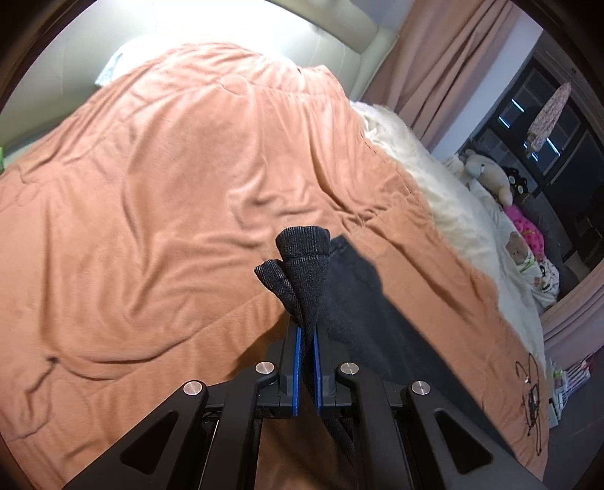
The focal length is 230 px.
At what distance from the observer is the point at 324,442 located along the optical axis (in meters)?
0.176

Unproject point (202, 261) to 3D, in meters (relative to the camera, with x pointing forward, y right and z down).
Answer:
(0.245, -0.113, -0.001)

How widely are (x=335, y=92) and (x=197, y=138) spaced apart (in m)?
0.432

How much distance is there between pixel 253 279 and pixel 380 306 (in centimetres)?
16.6

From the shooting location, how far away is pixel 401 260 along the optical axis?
1.232ft

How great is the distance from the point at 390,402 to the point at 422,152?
1006mm

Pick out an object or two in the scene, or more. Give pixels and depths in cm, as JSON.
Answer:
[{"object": "orange fleece bedspread", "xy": [151, 211], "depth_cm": 23.2}, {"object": "black denim pants", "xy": [306, 271], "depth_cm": 11.2}]

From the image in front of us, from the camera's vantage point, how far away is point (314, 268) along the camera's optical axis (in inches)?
4.46

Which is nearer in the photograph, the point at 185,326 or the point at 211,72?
the point at 185,326

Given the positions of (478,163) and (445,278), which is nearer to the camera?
(445,278)

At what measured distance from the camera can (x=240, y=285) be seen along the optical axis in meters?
0.253

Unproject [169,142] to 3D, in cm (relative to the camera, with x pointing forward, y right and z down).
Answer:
(24.0, -17.7, -16.0)

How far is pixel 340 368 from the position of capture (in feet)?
0.251

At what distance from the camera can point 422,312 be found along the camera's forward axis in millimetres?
327

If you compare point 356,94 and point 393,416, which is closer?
point 393,416

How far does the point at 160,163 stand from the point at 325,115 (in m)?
0.372

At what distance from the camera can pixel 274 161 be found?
0.342 meters

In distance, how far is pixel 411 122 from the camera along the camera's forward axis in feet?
3.154
